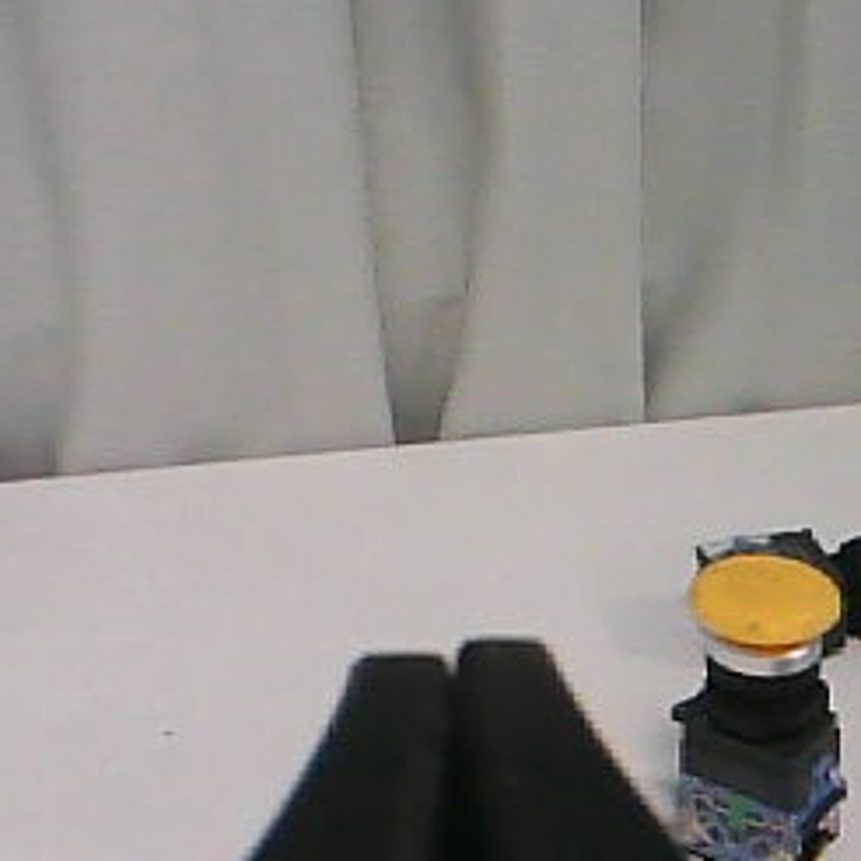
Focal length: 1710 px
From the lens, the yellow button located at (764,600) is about 421 millimeters away.
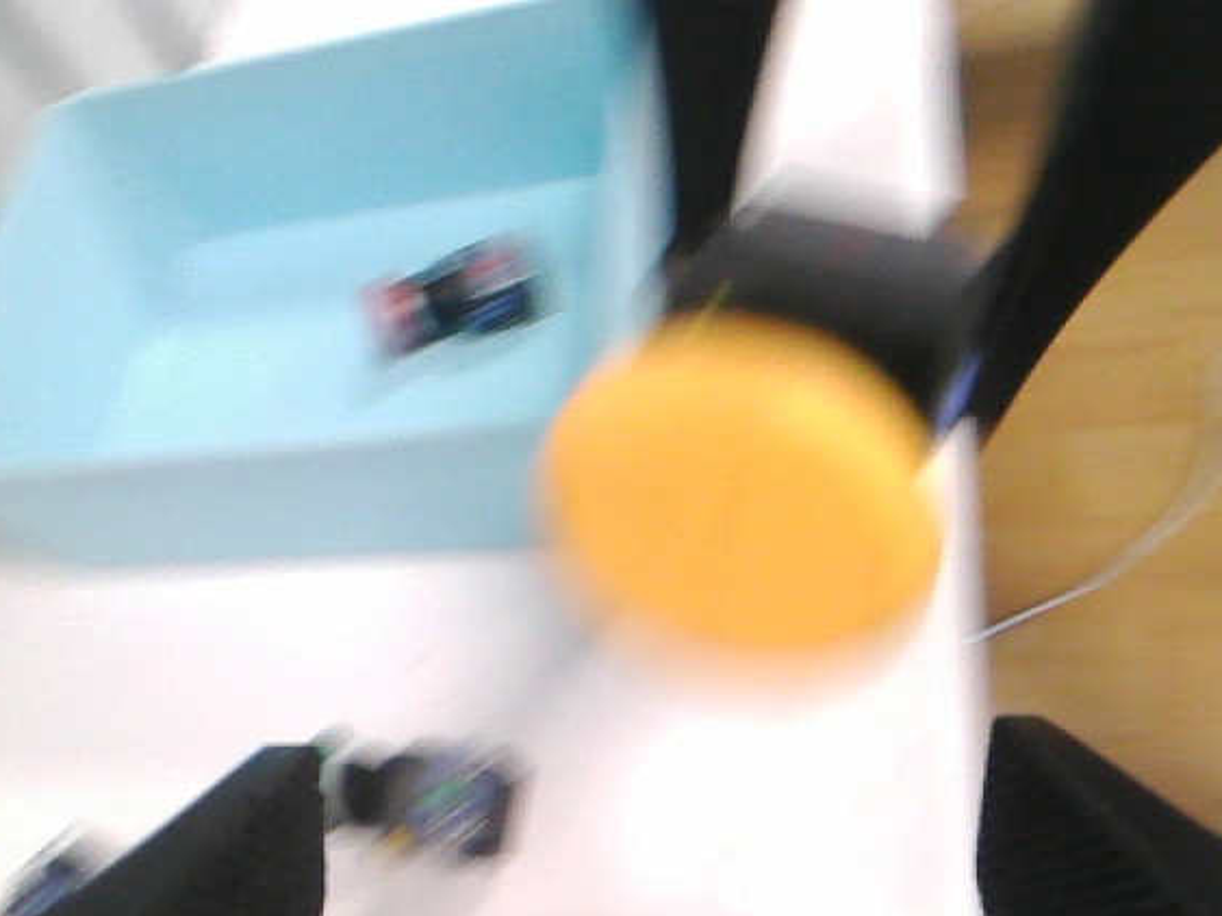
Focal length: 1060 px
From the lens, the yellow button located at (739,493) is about 94 millimeters away.
